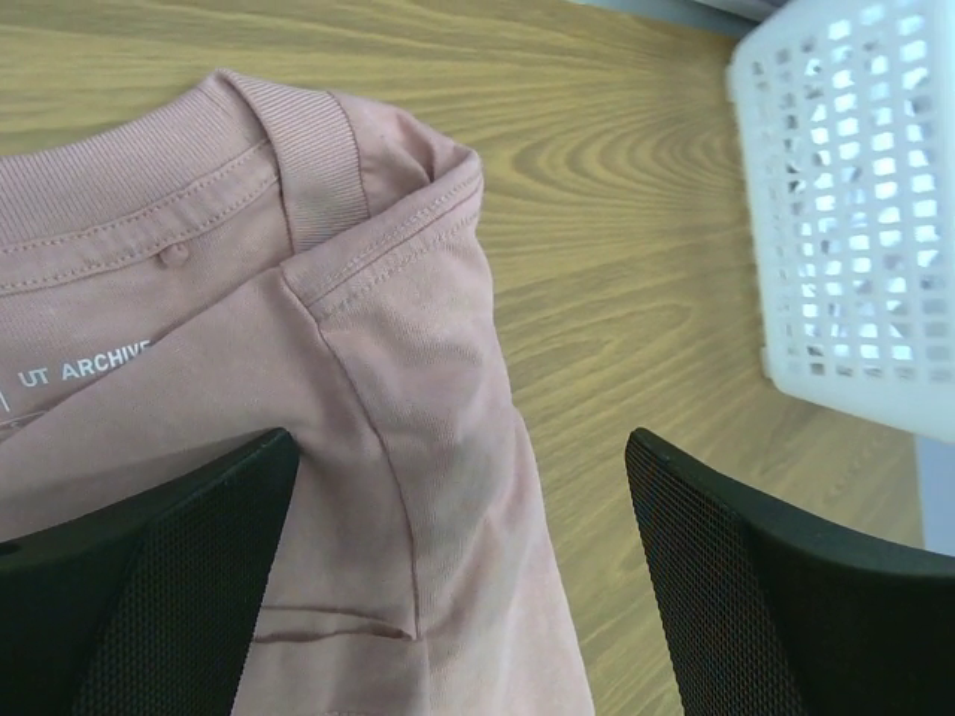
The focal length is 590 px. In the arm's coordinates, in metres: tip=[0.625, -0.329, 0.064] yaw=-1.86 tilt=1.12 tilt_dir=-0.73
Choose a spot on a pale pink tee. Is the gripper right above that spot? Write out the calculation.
Pale pink tee: at (249, 260)
Going straight down, the gripper lands at: (437, 437)
Error right in the image: about -0.044 m
Error up in the image: about 0.043 m
Image right, in the arm's axes = (cos(yaw), sin(yaw)) = (cos(-1.86), sin(-1.86)) = (-0.285, -0.958)
Image up, in the arm's axes = (-sin(yaw), cos(yaw)) = (0.958, -0.285)
Move = error right * image right + error up * image up = -0.044 * (-0.285, -0.958) + 0.043 * (0.958, -0.285) = (0.054, 0.030) m
Goal = tip + move = (0.625, -0.329) + (0.054, 0.030) = (0.679, -0.299) m
Length of the move = sqrt(0.054^2 + 0.030^2) = 0.062 m
Lined up (within 0.02 m)? 0.062 >= 0.02, so no
